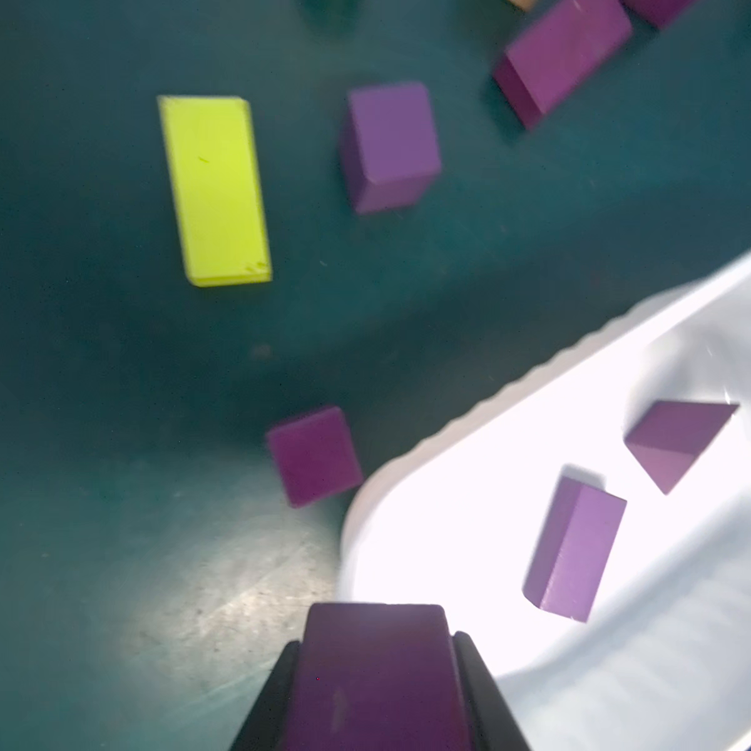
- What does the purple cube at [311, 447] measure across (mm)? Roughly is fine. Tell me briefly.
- The width of the purple cube at [311, 447] is 29 mm.
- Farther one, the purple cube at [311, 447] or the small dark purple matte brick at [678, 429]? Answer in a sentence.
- When the purple cube at [311, 447] and the small dark purple matte brick at [678, 429] are compared by camera distance, the farther is the small dark purple matte brick.
